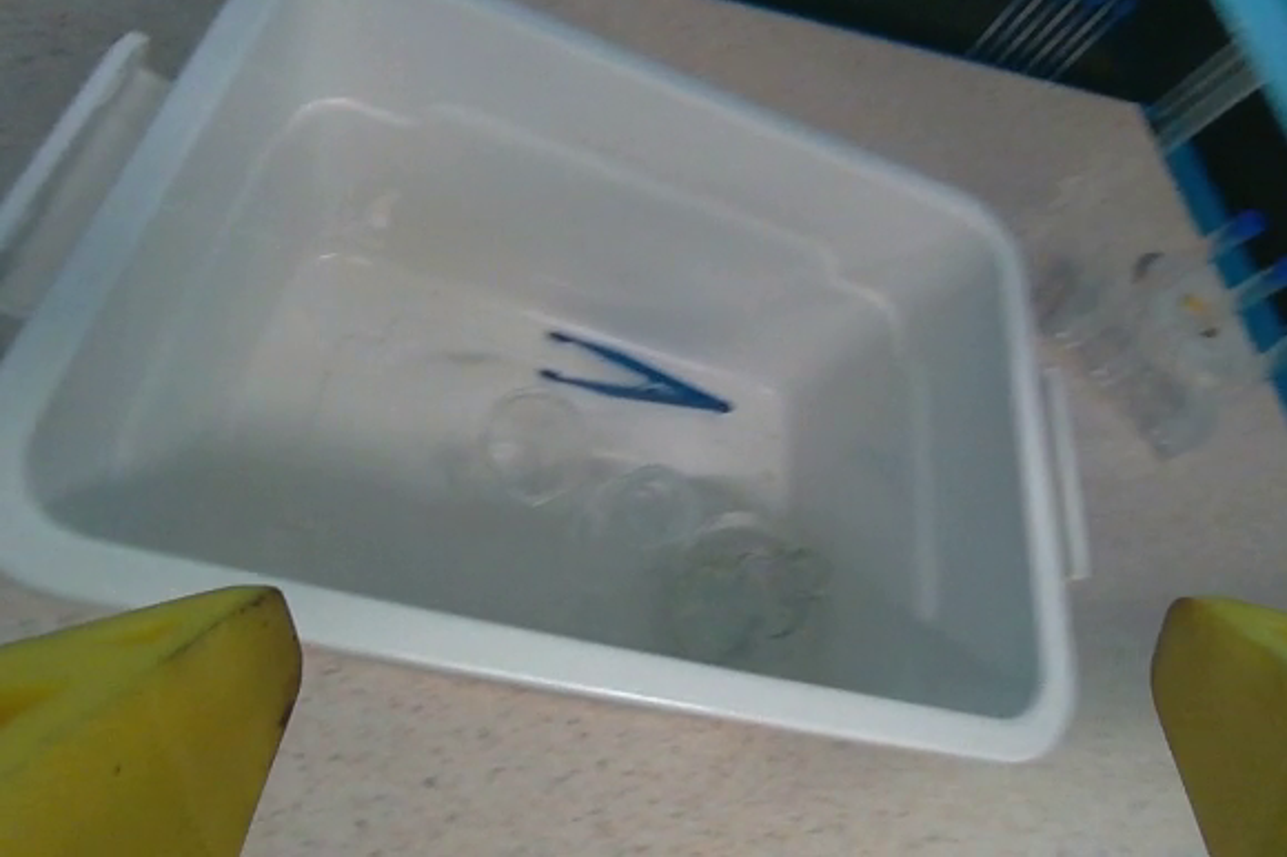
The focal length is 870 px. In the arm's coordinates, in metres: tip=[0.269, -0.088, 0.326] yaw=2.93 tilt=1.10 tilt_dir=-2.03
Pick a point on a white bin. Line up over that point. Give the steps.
White bin: at (391, 178)
Spot straight below the gripper: (365, 798)
Gap right in the picture ≈ -0.050 m (measured parallel to the ground, though from here the point appears right of the landing spot)
Gap up in the picture ≈ 0.243 m
Picture right, in the arm's axes = (cos(yaw), sin(yaw)) = (cos(2.93), sin(2.93)) = (-0.978, 0.210)
Picture up, in the arm's axes = (-sin(yaw), cos(yaw)) = (-0.210, -0.978)
Move = gap right × picture right + gap up × picture up = -0.050 × (-0.978, 0.210) + 0.243 × (-0.210, -0.978) = (-0.002, -0.248) m
Goal = tip + move = (0.269, -0.088) + (-0.002, -0.248) = (0.267, -0.336) m
Distance to move = √((-0.002)² + (-0.248)²) = 0.248 m
Lined up before the move (within 0.02 m)? 0.248 ≥ 0.02, so no
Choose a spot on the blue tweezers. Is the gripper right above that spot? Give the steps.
Blue tweezers: at (662, 389)
Spot straight below the gripper: (365, 798)
Gap right in the picture ≈ 0.112 m
Gap up in the picture ≈ 0.205 m
Picture right, in the arm's axes = (cos(yaw), sin(yaw)) = (cos(2.93), sin(2.93)) = (-0.978, 0.210)
Picture up, in the arm's axes = (-sin(yaw), cos(yaw)) = (-0.210, -0.978)
Move = gap right × picture right + gap up × picture up = 0.112 × (-0.978, 0.210) + 0.205 × (-0.210, -0.978) = (-0.153, -0.177) m
Goal = tip + move = (0.269, -0.088) + (-0.153, -0.177) = (0.116, -0.265) m
Distance to move = √((-0.153)² + (-0.177)²) = 0.234 m
Lined up (within 0.02 m)? 0.234 ≥ 0.02, so no
